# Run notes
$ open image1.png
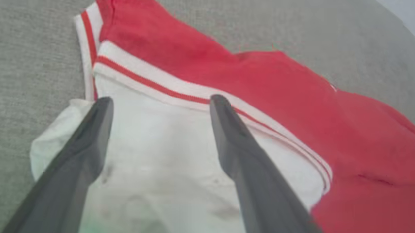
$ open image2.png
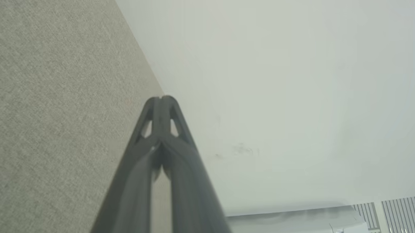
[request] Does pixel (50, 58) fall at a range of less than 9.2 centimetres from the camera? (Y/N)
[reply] N.
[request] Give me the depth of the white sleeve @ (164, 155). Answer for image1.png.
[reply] The distance between the lens and the white sleeve @ (164, 155) is 13.6 centimetres.
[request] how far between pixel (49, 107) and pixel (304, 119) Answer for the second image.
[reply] Measured point to point, pixel (49, 107) and pixel (304, 119) are 81.1 centimetres apart.
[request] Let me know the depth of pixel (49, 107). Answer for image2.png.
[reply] The photo places pixel (49, 107) at a depth of 19.0 centimetres.
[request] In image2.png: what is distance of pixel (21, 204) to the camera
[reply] From where the picture was taken, pixel (21, 204) is about 15.9 centimetres away.
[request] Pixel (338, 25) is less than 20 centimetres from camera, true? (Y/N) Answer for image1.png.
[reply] N.
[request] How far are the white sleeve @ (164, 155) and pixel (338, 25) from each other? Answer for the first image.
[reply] The 3D distance between the white sleeve @ (164, 155) and pixel (338, 25) comes to 29.2 centimetres.
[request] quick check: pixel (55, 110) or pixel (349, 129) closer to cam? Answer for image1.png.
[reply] Out of pixel (55, 110) and pixel (349, 129), closest to the camera is pixel (55, 110).
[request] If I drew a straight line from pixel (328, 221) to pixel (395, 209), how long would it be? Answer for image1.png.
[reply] Pixel (395, 209) lies at a distance from pixel (328, 221) of about 10.5 centimetres.
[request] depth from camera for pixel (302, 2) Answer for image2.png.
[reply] From the look of it, pixel (302, 2) is 59.6 centimetres from the camera.
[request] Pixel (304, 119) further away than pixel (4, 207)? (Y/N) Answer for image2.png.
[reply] Y.
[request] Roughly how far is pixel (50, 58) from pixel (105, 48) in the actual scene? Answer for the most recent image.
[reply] As the crow flies, pixel (50, 58) to pixel (105, 48) is 10.3 centimetres.
